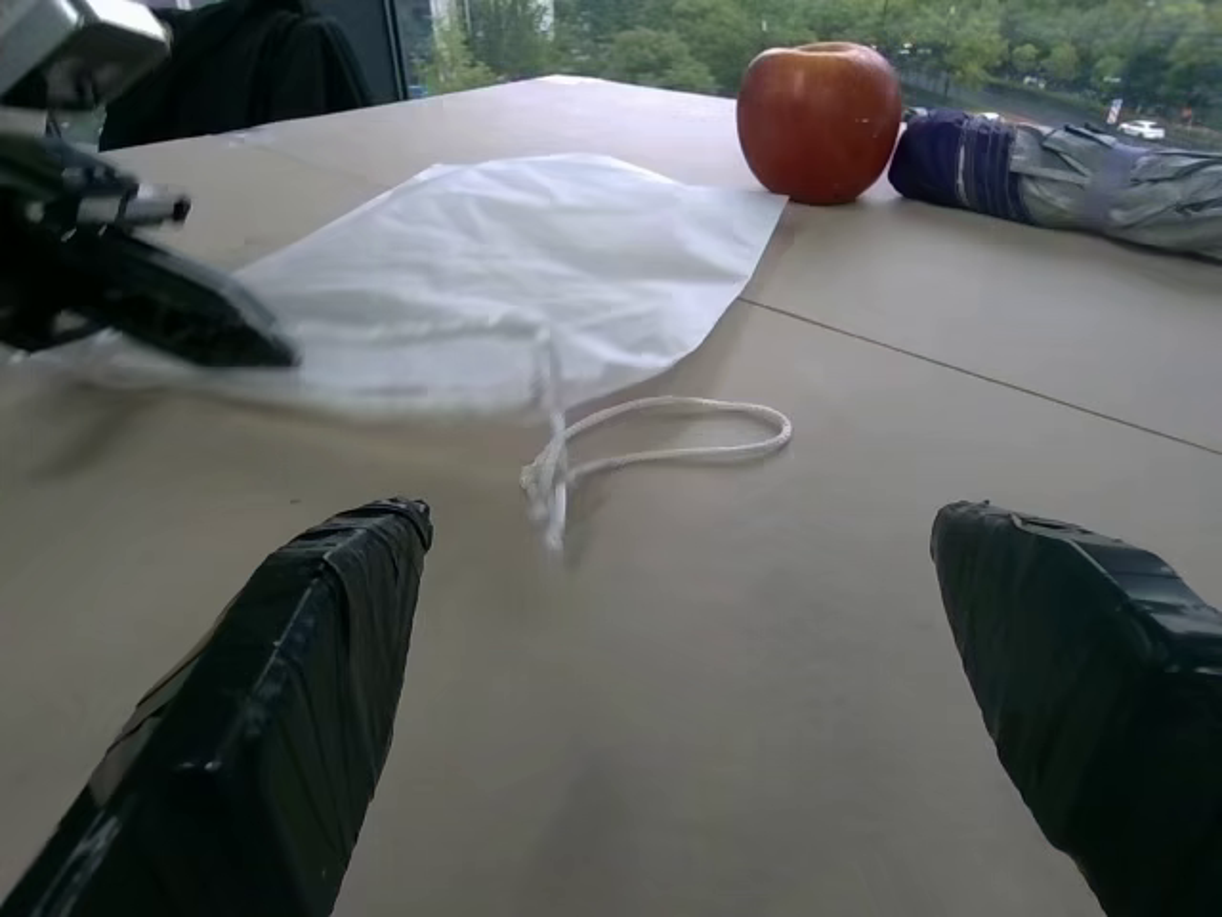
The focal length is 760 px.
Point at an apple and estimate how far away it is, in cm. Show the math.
Pixel: (816, 104)
Opposite edges: (737, 123), (898, 123)
Size in pixels = 898 - 737 = 161 px
Physical size ≈ 8.6 cm
Distance from the camera = focal length · physical size / size in pixels = 760 · 8.6 / 161 = 40.6 cm
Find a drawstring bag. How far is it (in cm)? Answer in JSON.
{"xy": [537, 285], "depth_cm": 30.4}
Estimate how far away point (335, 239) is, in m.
0.33
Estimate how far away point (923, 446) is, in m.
0.21
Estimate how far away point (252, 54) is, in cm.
78.4
